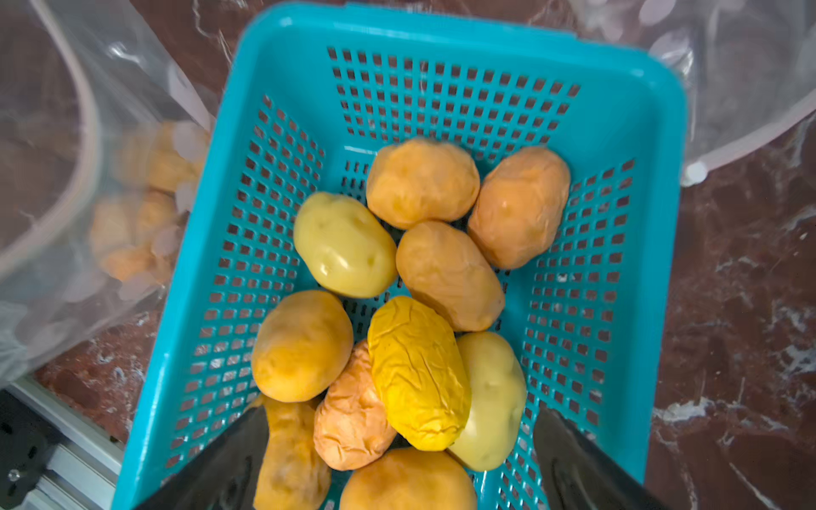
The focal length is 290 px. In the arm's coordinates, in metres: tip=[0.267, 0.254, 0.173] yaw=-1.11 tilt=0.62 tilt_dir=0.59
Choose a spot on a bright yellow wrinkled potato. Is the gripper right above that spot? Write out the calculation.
Bright yellow wrinkled potato: pixel (416, 372)
Spot straight below the gripper: (411, 372)
Gap right in the picture: about 0.003 m
Gap up in the picture: about 0.000 m
Picture right, in the arm's axes = (cos(yaw), sin(yaw)) = (cos(-1.11), sin(-1.11)) = (0.445, -0.896)
Picture up, in the arm's axes = (-sin(yaw), cos(yaw)) = (0.896, 0.445)
Move = gap right * picture right + gap up * picture up = 0.003 * (0.445, -0.896) + 0.000 * (0.896, 0.445) = (0.001, -0.003) m
New position = tip + move = (0.267, 0.254) + (0.001, -0.003) = (0.268, 0.251) m
Distance to move = sqrt(0.001^2 + (-0.003)^2) = 0.003 m
Lined up (within 0.02 m)? 0.003 < 0.02, so yes
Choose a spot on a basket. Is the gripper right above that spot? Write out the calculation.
Basket: pixel (441, 25)
Spot straight below the gripper: (411, 372)
Gap right in the picture: about 0.020 m
Gap up in the picture: about 0.189 m
Picture right, in the arm's axes = (cos(yaw), sin(yaw)) = (cos(-1.11), sin(-1.11)) = (0.445, -0.896)
Picture up, in the arm's axes = (-sin(yaw), cos(yaw)) = (0.896, 0.445)
Move = gap right * picture right + gap up * picture up = 0.020 * (0.445, -0.896) + 0.189 * (0.896, 0.445) = (0.178, 0.066) m
New position = tip + move = (0.267, 0.254) + (0.178, 0.066) = (0.445, 0.320) m
Distance to move = sqrt(0.178^2 + 0.066^2) = 0.190 m
Lined up (within 0.02 m)? 0.190 >= 0.02, so no
